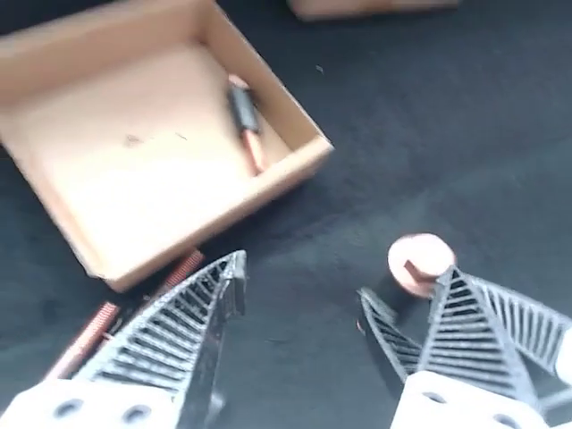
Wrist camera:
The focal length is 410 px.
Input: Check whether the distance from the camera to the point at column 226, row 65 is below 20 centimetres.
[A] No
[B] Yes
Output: A
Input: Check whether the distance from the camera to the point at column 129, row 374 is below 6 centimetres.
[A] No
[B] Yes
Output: A
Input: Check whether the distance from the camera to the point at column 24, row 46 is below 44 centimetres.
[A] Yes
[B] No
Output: A
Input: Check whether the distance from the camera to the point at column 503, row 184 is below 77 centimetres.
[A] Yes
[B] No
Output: A
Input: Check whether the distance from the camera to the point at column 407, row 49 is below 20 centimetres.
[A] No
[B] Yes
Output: A
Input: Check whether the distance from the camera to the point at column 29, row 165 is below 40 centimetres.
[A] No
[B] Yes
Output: B
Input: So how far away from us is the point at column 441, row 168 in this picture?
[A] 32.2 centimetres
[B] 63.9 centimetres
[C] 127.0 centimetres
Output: A
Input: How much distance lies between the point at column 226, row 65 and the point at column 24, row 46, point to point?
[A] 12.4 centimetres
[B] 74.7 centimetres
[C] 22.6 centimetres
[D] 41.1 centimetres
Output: A
